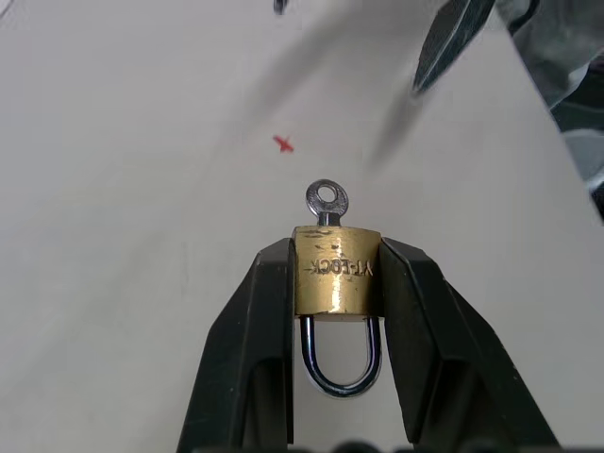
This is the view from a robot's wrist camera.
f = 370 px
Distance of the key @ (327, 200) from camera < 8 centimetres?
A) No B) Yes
A) No
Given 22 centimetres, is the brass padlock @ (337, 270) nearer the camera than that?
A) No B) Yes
B) Yes
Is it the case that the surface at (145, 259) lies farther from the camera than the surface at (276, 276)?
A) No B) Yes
B) Yes
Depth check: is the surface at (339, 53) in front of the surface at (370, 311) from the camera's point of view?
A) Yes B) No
B) No
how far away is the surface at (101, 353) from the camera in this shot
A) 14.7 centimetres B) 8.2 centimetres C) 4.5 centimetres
A) 14.7 centimetres
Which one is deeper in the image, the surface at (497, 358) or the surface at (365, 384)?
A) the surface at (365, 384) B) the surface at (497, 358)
A) the surface at (365, 384)
